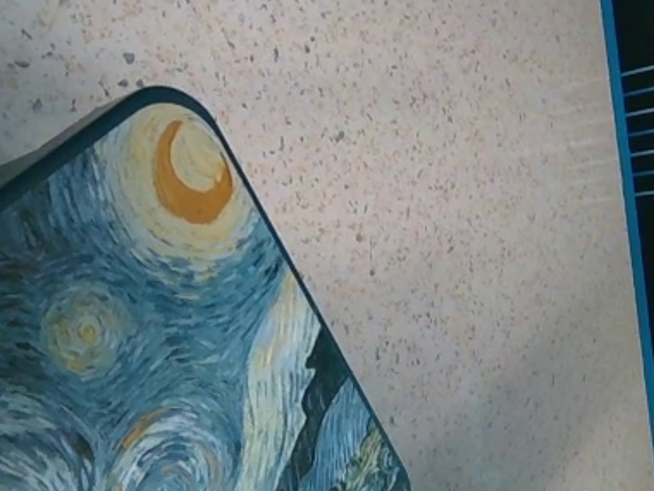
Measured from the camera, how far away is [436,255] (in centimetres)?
34.9

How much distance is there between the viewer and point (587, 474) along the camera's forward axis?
495 millimetres

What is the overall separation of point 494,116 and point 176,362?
1.115 ft

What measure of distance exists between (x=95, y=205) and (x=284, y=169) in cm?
15.9

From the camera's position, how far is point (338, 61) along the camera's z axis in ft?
0.98

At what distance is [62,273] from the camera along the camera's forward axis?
0.333ft

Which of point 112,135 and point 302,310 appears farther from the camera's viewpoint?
point 302,310

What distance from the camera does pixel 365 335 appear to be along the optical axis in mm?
295

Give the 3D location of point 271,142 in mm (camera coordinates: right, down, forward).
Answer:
(-22, -39, 258)

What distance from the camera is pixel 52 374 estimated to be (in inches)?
3.88

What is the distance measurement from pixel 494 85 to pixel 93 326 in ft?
1.18

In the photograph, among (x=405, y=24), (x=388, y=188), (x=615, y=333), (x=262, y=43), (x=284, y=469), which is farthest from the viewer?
(x=615, y=333)

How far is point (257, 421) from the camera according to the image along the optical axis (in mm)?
132

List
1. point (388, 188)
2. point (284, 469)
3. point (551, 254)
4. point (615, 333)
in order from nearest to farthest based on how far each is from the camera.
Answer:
point (284, 469), point (388, 188), point (551, 254), point (615, 333)

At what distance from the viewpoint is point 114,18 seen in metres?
0.21

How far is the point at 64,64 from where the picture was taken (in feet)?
0.62

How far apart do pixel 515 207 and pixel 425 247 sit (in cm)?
11.2

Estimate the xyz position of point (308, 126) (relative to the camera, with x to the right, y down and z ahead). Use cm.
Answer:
(-0.8, -4.8, 27.7)

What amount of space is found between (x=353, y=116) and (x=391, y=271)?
0.07m

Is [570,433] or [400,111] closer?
[400,111]

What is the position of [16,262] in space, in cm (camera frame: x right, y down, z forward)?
(-4.6, 0.2, 9.6)

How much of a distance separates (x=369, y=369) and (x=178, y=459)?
18.6 cm

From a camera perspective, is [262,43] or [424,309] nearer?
[262,43]
